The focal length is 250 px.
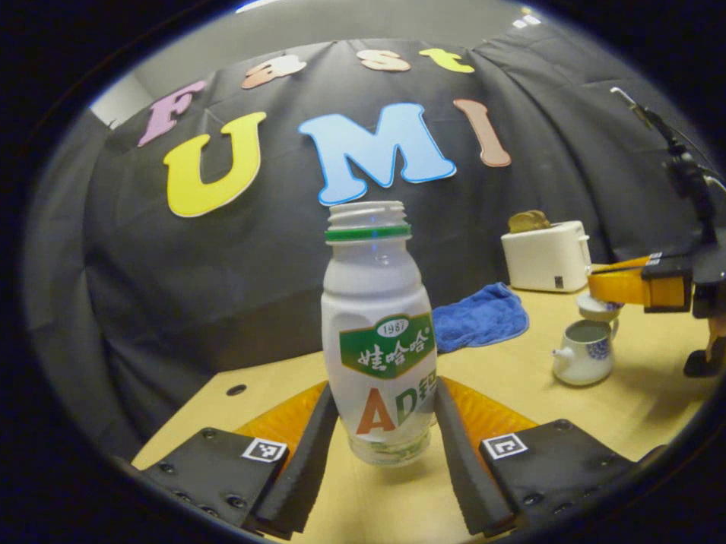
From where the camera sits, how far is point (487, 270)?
58.6cm

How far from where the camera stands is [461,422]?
8.1cm

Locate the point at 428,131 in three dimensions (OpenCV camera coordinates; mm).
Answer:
(169, -432, 524)

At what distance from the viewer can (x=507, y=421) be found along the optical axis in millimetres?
71

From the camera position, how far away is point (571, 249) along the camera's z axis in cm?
37.1

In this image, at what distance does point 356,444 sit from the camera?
112 mm

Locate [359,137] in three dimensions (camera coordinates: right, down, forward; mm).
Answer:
(-14, -377, 506)

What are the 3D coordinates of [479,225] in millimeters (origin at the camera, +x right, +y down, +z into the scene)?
(305, -142, 569)

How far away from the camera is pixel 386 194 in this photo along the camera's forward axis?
532 millimetres

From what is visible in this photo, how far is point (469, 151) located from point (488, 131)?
14.8cm

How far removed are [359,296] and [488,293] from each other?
0.508 meters

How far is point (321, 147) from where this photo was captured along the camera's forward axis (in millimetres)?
499

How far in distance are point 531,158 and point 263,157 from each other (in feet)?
2.676

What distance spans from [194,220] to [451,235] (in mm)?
656

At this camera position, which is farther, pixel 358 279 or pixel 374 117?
pixel 374 117

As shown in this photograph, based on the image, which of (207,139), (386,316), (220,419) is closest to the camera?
(386,316)

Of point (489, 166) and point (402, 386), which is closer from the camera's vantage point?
point (402, 386)

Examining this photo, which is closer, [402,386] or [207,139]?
[402,386]

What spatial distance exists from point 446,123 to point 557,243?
475 millimetres

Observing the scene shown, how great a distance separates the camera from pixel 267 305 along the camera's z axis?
53.1 cm

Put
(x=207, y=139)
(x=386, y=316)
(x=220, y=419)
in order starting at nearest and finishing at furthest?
(x=386, y=316) → (x=220, y=419) → (x=207, y=139)

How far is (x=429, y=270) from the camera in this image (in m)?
0.565

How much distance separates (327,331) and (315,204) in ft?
1.552
